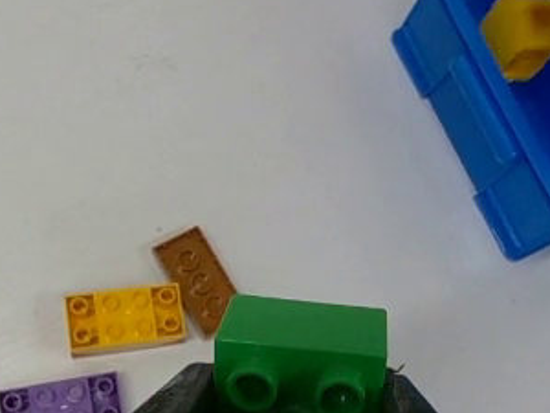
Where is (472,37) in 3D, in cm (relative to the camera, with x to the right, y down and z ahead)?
(12.2, -10.3, 45.2)

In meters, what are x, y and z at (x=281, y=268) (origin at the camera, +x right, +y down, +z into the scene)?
(0.004, 0.040, 0.460)

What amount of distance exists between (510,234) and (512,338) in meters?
0.072

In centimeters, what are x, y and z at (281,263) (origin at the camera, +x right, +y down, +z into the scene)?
(0.4, 3.7, 46.1)

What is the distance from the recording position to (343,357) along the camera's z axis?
0.128m

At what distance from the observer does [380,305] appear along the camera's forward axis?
467 millimetres

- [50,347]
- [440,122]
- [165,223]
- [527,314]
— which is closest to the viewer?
[50,347]

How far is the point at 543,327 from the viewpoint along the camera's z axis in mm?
488

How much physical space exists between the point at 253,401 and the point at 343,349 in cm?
1.9

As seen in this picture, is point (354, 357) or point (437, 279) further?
point (437, 279)

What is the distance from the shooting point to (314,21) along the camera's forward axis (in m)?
0.531

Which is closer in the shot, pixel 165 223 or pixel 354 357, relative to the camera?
pixel 354 357

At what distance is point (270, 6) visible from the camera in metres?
0.527

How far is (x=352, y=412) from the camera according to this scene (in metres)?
0.127

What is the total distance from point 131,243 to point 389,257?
6.61 inches

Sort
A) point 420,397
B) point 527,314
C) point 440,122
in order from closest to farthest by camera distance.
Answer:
point 420,397
point 527,314
point 440,122

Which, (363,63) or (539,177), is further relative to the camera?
(363,63)

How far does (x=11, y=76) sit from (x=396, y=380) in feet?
1.306

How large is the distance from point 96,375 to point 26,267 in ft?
0.246

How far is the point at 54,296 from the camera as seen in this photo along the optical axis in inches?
16.66

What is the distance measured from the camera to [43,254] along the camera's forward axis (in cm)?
43.1

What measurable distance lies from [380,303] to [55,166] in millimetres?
220

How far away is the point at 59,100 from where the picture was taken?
18.40 inches
